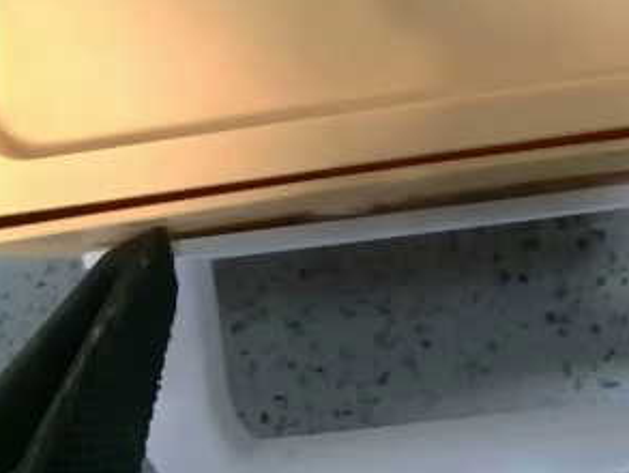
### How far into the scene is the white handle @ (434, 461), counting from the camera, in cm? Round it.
Its depth is about 14 cm.

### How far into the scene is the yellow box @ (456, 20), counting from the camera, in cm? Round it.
Its depth is about 11 cm.

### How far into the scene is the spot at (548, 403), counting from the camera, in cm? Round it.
Its depth is about 17 cm.

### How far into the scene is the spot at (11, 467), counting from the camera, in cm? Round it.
Its depth is about 8 cm.

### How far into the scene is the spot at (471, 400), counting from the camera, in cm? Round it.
Its depth is about 17 cm.

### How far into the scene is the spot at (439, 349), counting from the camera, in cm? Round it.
Its depth is about 18 cm.

